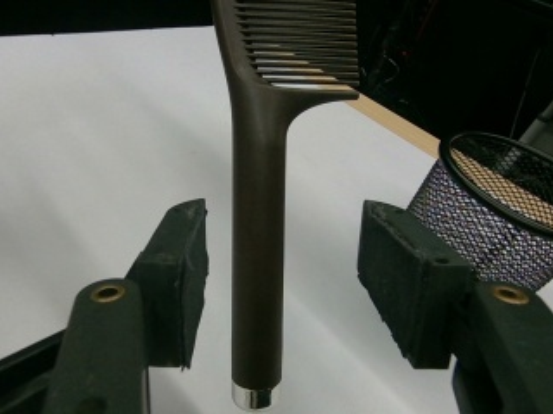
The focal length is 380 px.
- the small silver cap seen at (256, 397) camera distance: 12.7 centimeters
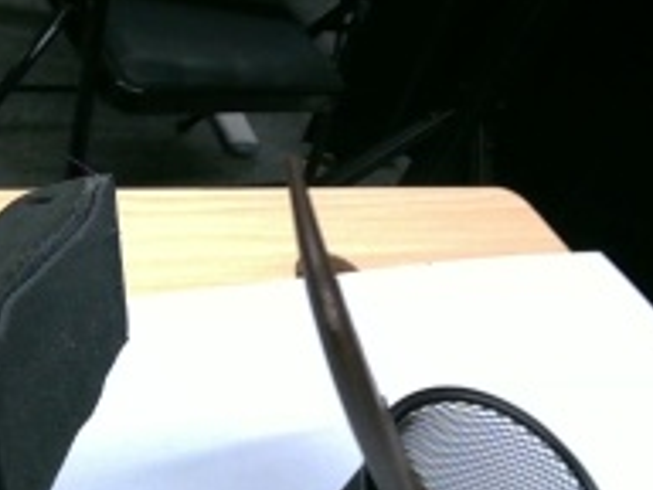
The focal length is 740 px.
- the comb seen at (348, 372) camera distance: 14.0 centimeters
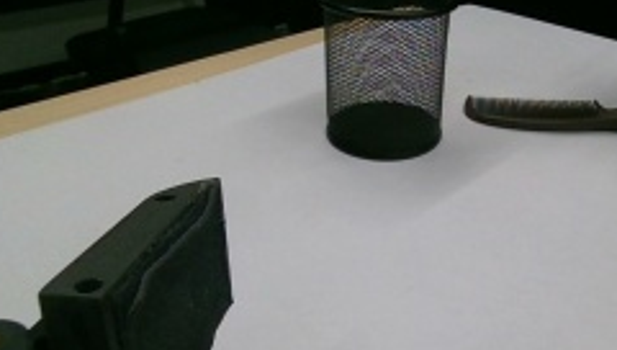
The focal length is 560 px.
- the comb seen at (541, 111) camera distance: 40.1 centimeters
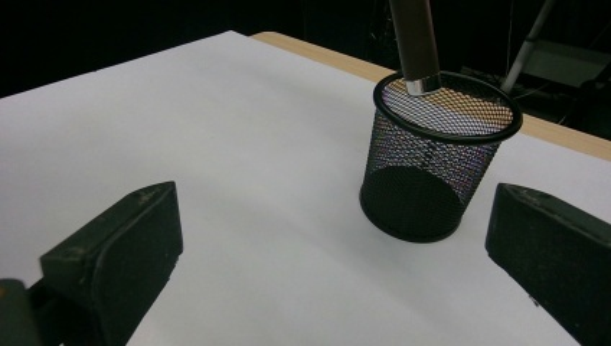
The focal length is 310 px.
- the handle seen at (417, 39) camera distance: 16.2 centimeters
